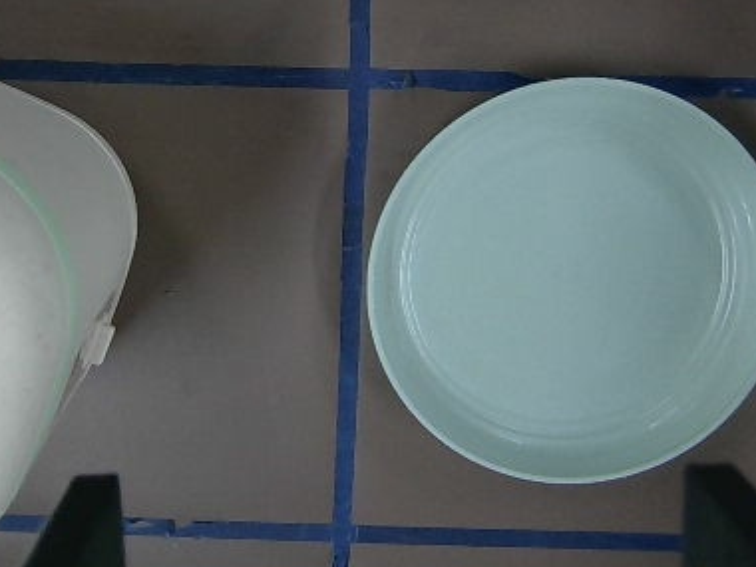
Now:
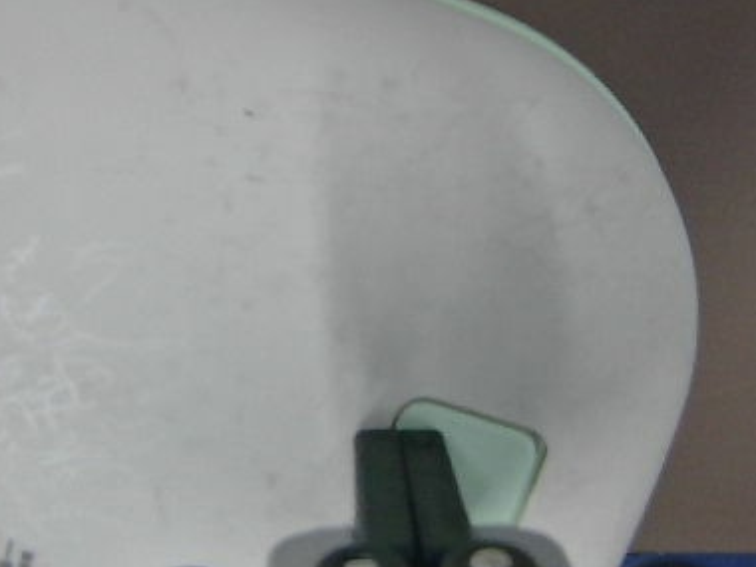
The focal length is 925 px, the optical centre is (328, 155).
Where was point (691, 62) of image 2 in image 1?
[245, 167]
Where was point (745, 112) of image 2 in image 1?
[281, 204]
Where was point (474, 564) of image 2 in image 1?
on the gripper
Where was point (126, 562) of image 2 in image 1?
out of view
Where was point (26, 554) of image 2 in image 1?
out of view
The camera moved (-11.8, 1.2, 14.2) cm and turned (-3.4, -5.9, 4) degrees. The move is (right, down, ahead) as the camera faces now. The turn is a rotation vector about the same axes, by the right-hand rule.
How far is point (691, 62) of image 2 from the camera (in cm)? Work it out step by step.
Same point in image 1: (245, 167)
Lens distortion: small
Corrected for the turn = (245, 167) rotated by (3.4, 5.9, -4) degrees = (340, 115)
Disparity in x = 340 - 691 = -351 px
Pixels from centre = 340 - 328 = 12 px
Depth = (focal length * move right - pixels from centre * move ahead) / disparity = (925 * (-11.8) - 12 * 14.2) / (-351) = (-10915 - 170.4) / (-351) = -11085.4 / (-351) = 31.6 cm
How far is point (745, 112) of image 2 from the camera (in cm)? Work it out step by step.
Same point in image 1: (281, 204)
Lens distortion: small
Corrected for the turn = (281, 204) rotated by (3.4, 5.9, -4) degrees = (378, 149)
Disparity in x = 378 - 745 = -367 px
Pixels from centre = 378 - 328 = 50 px
Depth = (focal length * move right - pixels from centre * move ahead) / disparity = (925 * (-11.8) - 50 * 14.2) / (-367) = (-10915 - 710) / (-367) = -11625 / (-367) = 31.7 cm
